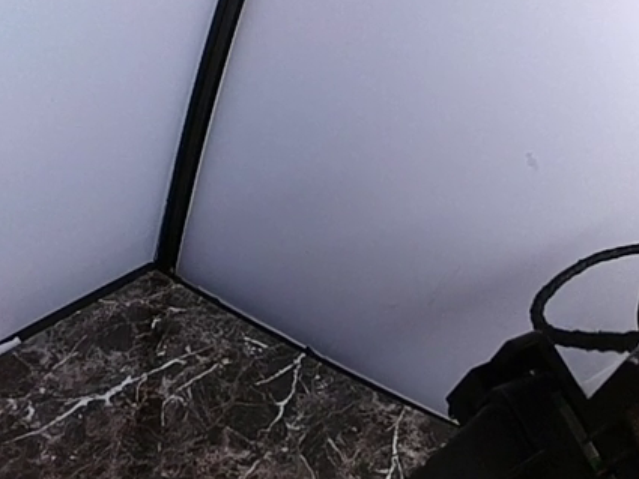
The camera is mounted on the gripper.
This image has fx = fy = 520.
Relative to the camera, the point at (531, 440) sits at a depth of 13.4 cm.
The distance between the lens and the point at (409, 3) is 65.1 cm.
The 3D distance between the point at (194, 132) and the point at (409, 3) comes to 40.1 cm.
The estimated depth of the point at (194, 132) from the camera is 82.8 cm.
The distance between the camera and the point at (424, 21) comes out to 65.0 cm.
